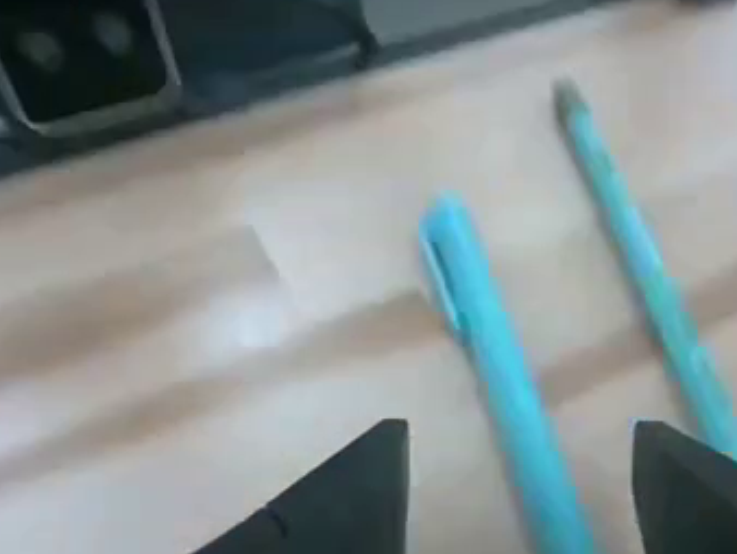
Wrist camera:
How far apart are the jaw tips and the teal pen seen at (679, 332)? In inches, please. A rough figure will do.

2

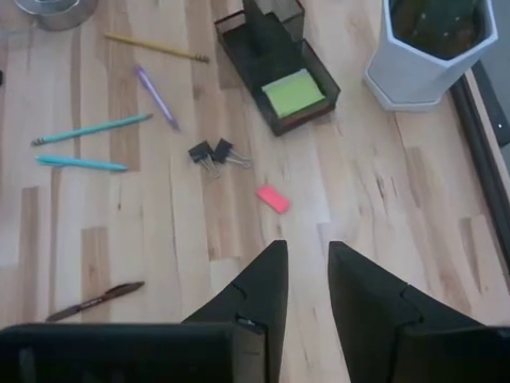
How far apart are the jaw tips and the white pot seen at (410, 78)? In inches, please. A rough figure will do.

16

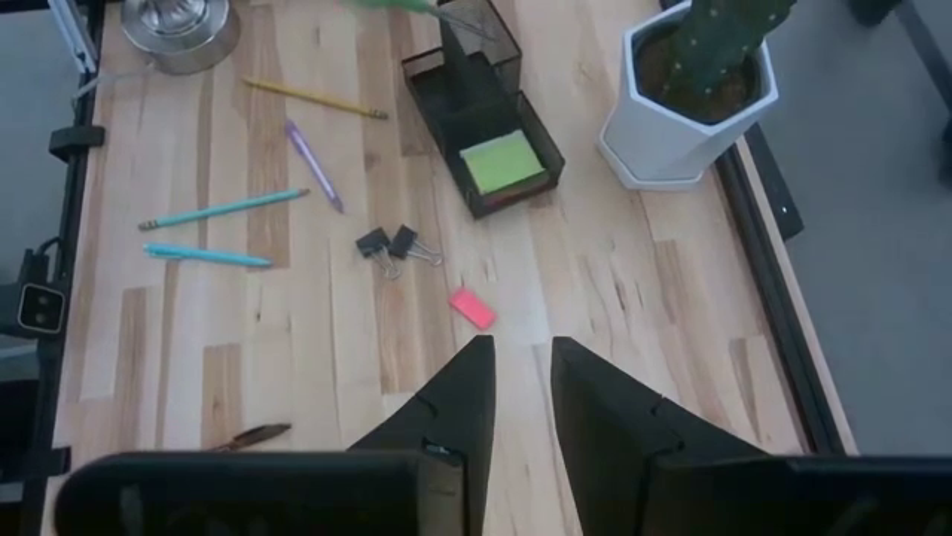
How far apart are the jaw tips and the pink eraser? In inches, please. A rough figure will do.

15

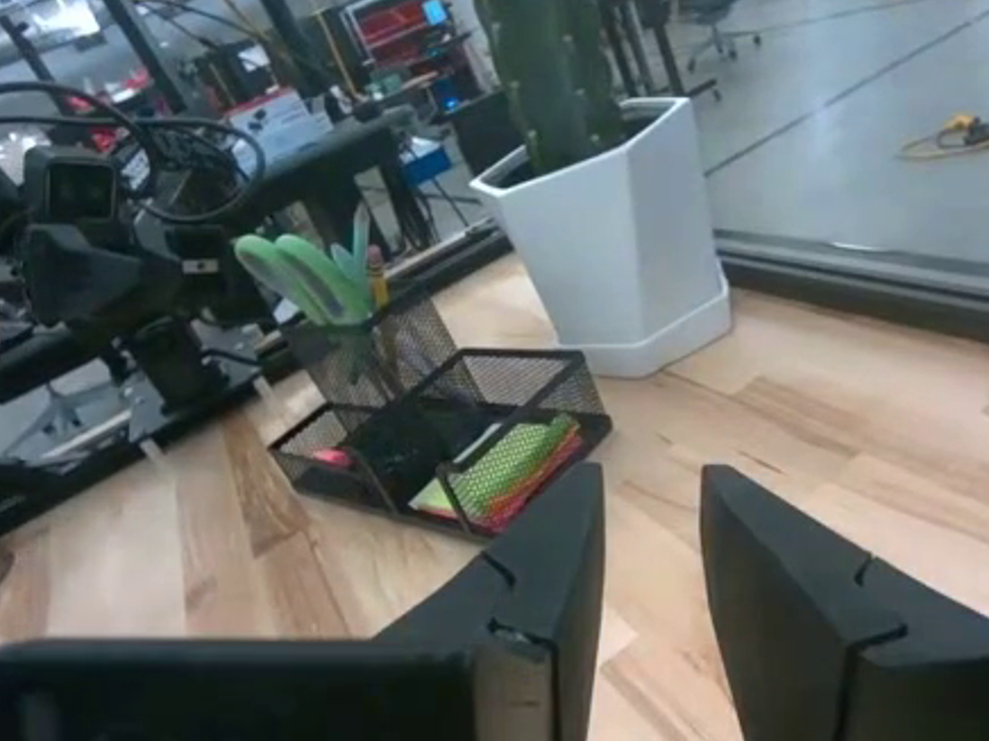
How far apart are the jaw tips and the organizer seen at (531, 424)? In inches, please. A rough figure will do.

12

